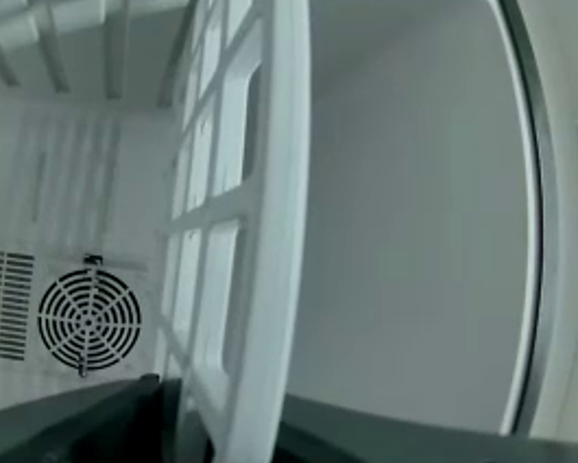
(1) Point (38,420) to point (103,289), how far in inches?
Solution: 7.2 inches
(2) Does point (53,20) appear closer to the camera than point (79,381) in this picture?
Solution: yes
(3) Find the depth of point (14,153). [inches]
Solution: 7.5 inches
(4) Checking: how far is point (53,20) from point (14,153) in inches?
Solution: 5.0 inches
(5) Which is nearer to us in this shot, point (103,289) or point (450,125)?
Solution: point (450,125)
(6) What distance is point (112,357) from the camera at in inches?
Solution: 8.8 inches
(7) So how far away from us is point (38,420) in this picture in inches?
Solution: 2.2 inches
